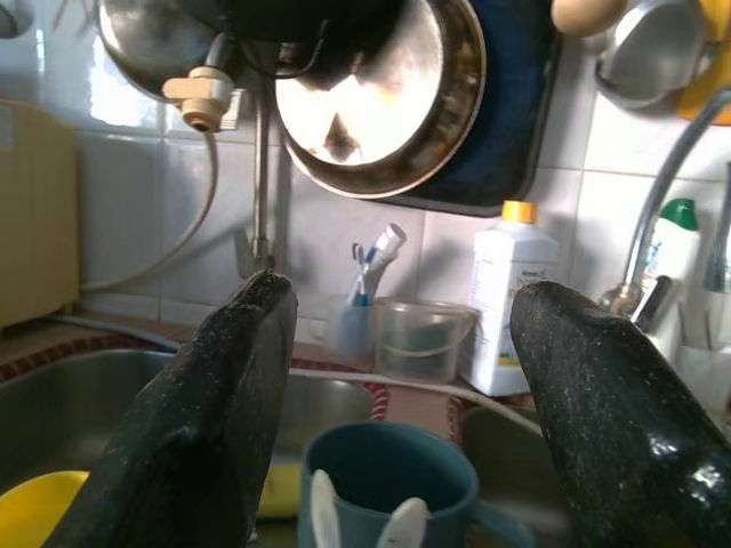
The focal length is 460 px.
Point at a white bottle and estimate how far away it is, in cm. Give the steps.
Position in the image: (516, 256)
Opposite edges: (500, 395), (521, 202)
Span in pixels = √((521 − 500)² + (395 − 202)²) = 194 px
Actual span ≈ 22.8 cm
Depth = focal length × actual span ÷ span in pixels = 460 × 22.8 ÷ 194 = 54.1 cm
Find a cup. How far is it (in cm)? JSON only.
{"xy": [417, 468], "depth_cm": 26.4}
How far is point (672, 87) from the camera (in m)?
0.500
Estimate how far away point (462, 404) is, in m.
0.526
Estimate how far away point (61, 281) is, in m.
0.641
